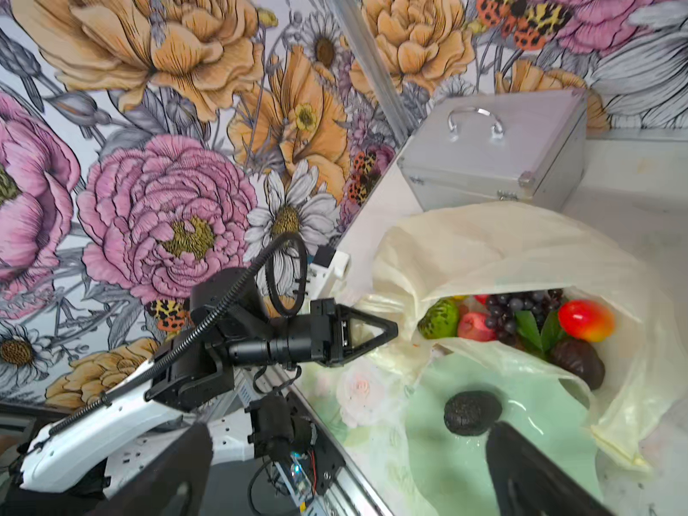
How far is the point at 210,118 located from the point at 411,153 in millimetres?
408

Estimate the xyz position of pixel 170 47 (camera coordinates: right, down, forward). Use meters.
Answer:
(-0.306, -0.347, 0.535)

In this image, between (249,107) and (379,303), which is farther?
(249,107)

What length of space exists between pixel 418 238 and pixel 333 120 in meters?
0.473

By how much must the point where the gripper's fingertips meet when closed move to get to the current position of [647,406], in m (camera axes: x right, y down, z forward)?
(0.219, 0.045, 0.108)

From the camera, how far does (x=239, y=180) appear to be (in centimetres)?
66.7

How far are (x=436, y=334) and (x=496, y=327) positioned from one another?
0.294 feet

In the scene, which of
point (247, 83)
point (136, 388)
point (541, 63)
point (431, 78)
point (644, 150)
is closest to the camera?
point (136, 388)

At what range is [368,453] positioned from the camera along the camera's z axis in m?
0.488

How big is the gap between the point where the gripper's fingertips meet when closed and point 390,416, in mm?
465

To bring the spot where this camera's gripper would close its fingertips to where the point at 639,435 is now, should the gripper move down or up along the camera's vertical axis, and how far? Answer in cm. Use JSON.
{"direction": "down", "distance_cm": 6.5}

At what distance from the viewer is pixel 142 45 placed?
51.4cm

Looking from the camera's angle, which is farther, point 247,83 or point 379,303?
point 247,83

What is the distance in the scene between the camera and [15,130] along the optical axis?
0.452 metres

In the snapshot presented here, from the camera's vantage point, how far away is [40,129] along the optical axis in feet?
1.534

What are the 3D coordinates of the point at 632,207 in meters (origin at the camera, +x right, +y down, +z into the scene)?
(0.451, -0.074, 0.449)

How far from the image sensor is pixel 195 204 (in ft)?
2.053

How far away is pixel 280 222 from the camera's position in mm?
756

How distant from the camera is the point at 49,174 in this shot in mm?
485

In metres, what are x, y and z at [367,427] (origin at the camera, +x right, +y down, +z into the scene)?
(0.042, 0.291, 0.513)

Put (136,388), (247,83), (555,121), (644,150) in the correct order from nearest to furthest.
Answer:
(136,388) → (555,121) → (644,150) → (247,83)

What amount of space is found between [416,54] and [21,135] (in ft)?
2.459

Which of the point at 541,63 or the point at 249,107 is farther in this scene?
the point at 249,107

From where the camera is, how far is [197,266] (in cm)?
66.1

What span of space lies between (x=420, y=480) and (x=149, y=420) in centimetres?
34.5

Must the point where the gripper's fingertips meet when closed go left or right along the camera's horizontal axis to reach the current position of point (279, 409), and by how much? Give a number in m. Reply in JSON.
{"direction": "left", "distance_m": 0.115}

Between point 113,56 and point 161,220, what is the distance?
257mm
